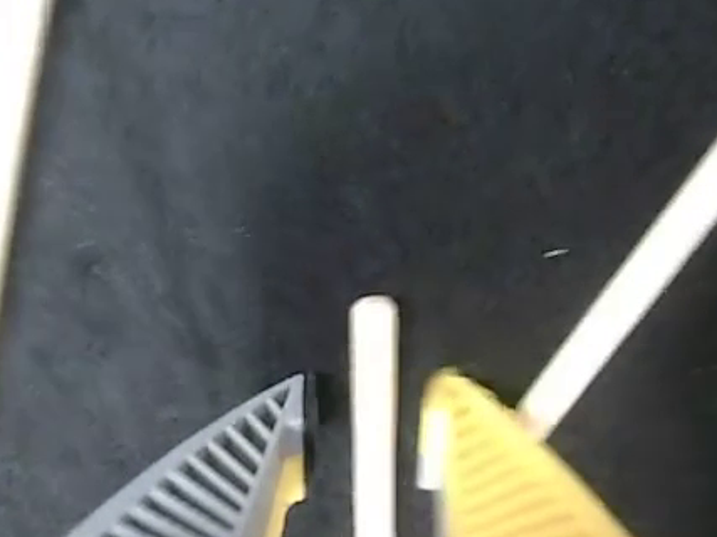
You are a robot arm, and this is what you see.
**Question:** Of the two, the diagonal wooden stick located at [706, 182] and the thin pale wooden stick located at [373, 526], which is closest to the camera?
**Answer:** diagonal wooden stick

**Question:** Can you measure point [613, 311] to point [541, 534]? Use centimeters. Roughly is fine.
**Answer:** 4

**Question:** From this vantage point, how far off is point [613, 311]? Use centimeters. Roughly is fine.
**Answer:** 11

